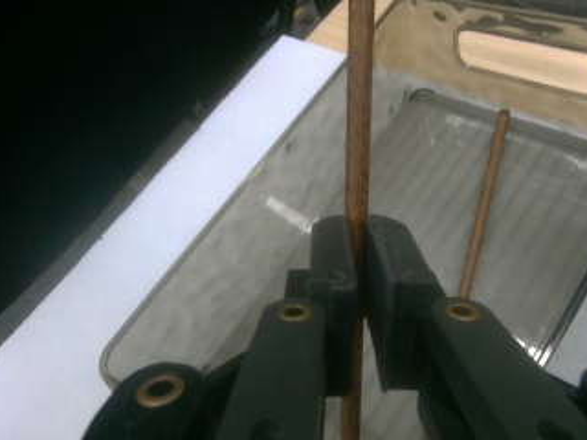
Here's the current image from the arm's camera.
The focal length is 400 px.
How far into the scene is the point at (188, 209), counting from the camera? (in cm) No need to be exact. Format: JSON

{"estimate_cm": 32}

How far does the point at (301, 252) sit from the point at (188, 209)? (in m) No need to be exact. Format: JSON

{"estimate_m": 0.11}

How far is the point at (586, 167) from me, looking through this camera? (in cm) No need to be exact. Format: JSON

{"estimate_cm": 22}

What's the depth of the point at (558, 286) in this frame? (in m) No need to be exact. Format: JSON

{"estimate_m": 0.19}

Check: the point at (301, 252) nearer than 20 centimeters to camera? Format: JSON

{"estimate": false}

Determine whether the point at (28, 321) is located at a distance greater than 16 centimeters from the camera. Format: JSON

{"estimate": true}

